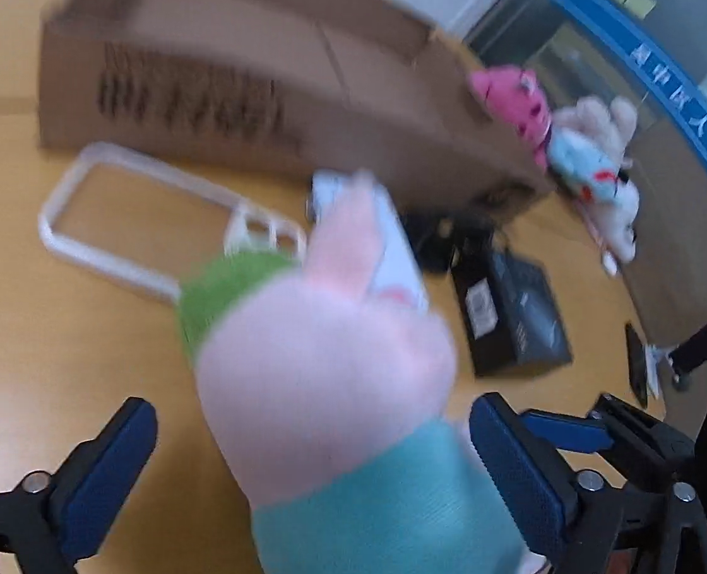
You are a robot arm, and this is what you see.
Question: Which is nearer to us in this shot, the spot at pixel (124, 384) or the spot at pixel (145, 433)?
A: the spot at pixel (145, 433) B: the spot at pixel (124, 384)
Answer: A: the spot at pixel (145, 433)

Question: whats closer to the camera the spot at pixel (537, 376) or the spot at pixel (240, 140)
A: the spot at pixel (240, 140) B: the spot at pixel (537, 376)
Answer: A: the spot at pixel (240, 140)

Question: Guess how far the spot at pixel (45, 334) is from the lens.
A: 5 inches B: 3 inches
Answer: A: 5 inches

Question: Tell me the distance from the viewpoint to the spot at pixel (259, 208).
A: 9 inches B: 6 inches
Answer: A: 9 inches

